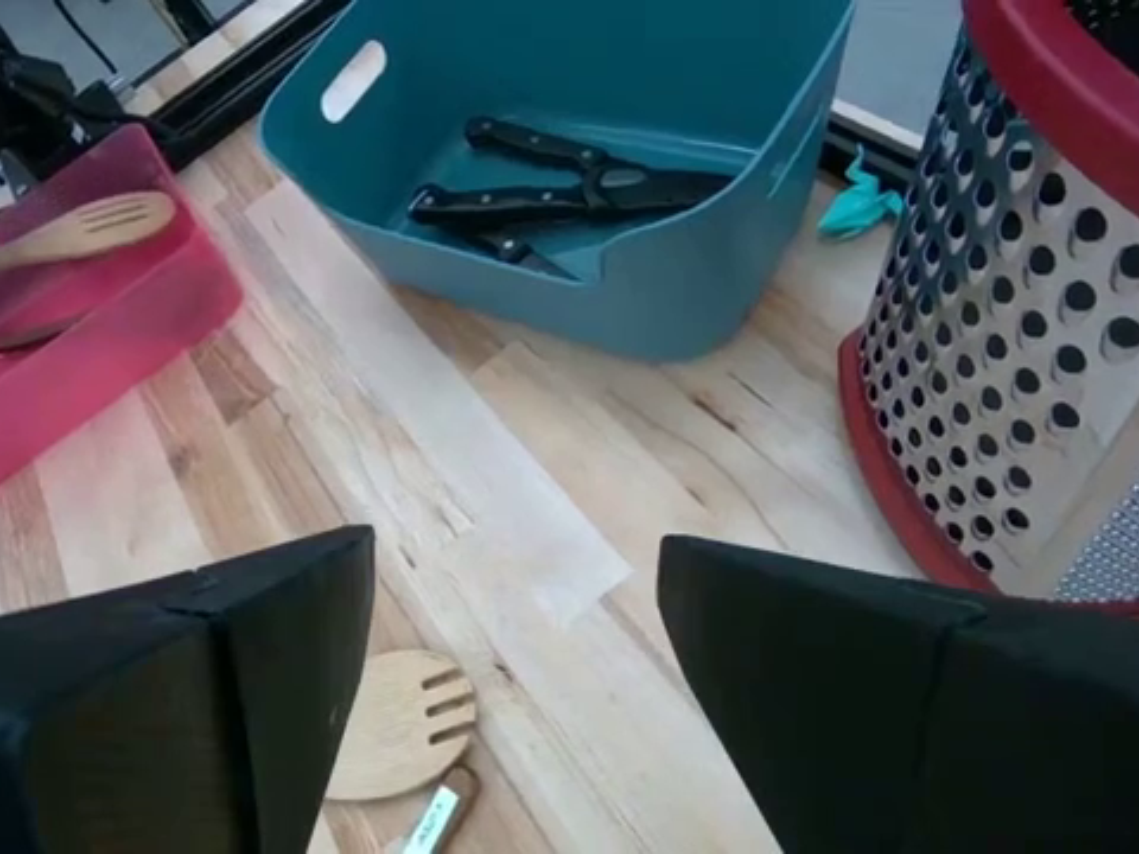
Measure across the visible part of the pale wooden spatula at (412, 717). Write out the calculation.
Actual span ≈ 6.3 cm
Endpoints: (389, 796), (432, 653)
Apparent span = √((432 - 389)² + (796 - 653)²) = 149 px
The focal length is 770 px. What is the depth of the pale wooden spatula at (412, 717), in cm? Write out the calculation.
Depth = focal length × actual span / apparent span = 770 × 6.3 / 149 = 32.6 cm
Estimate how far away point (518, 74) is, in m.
0.492
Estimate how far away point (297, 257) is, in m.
0.542
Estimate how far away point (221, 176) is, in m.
0.627
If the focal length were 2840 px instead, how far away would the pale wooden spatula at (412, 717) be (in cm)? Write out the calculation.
Depth = focal length × actual span / apparent span = 2840 × 6.3 / 149 = 120.1 cm
